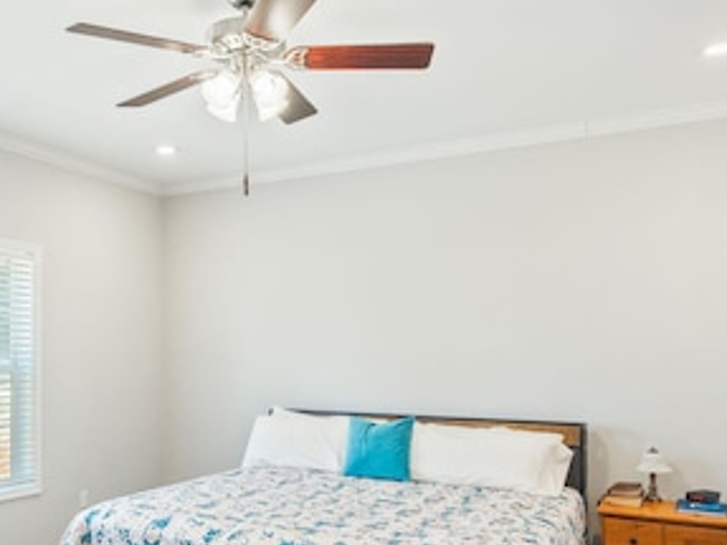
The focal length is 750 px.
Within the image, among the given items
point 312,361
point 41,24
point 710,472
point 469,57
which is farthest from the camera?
point 312,361

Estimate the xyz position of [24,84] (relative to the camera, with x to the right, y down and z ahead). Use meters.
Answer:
(-1.64, -0.91, 3.49)

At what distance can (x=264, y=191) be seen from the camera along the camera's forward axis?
5.41 metres

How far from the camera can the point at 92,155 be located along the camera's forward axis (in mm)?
4754

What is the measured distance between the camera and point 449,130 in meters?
4.66

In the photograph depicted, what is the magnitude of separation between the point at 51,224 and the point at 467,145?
2622 mm

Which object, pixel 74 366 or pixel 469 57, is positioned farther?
pixel 74 366

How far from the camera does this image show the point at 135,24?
296 cm

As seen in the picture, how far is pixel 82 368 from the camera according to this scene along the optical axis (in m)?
4.76

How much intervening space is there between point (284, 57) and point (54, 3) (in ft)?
2.99

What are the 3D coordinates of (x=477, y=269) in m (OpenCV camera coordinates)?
(0.65, 0.01, 4.81)

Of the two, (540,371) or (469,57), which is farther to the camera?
(540,371)

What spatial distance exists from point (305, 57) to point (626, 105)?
230 cm

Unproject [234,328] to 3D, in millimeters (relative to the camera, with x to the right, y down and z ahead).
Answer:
(-957, 410, 5408)

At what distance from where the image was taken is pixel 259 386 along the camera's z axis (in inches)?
208

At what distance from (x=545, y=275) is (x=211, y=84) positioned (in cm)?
259

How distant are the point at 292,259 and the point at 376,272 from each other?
24.5 inches

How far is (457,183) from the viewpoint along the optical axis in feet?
16.1

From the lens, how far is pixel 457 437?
4.34 m

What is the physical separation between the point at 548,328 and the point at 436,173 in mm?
1169

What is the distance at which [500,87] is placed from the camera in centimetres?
398

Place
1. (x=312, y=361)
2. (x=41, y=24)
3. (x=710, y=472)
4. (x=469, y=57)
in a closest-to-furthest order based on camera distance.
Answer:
(x=41, y=24) → (x=469, y=57) → (x=710, y=472) → (x=312, y=361)

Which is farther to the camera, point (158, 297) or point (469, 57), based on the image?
point (158, 297)
